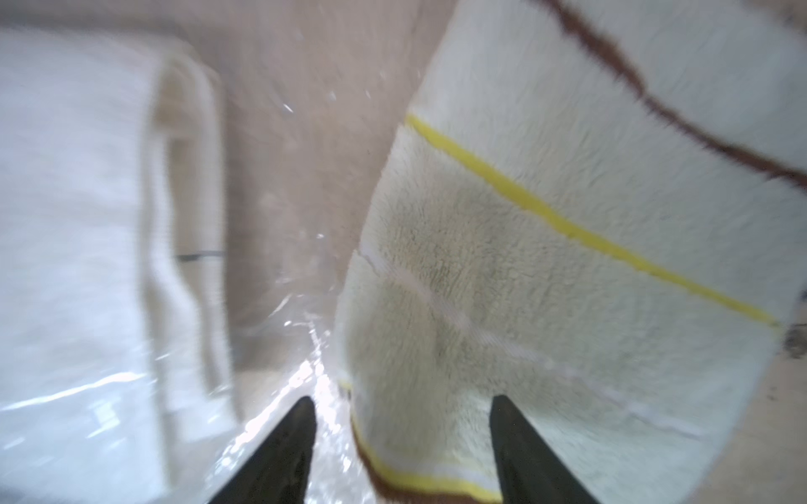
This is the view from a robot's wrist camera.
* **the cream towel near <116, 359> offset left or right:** left by 9.0 centimetres
